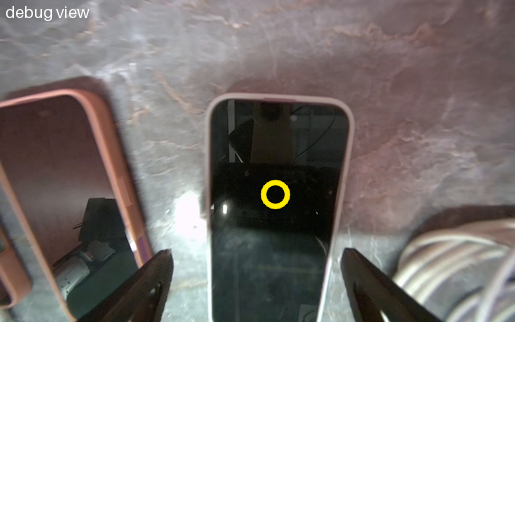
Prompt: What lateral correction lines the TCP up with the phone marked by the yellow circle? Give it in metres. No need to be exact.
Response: right 0.01 metres

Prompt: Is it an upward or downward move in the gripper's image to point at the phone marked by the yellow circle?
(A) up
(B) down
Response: A

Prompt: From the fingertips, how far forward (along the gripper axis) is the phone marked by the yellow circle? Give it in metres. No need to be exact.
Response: 0.02 metres

